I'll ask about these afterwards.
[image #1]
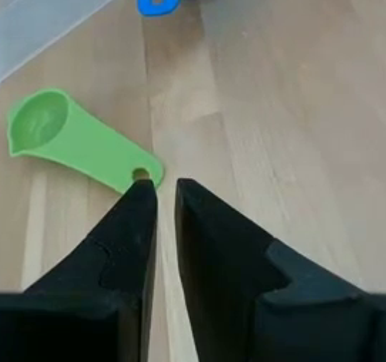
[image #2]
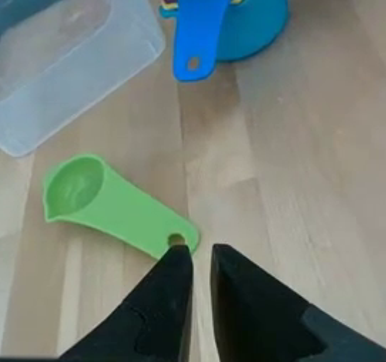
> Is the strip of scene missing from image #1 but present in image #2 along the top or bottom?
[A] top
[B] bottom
[A]
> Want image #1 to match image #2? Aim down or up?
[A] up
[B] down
[A]
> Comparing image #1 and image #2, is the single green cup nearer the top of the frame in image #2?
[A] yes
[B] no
[B]
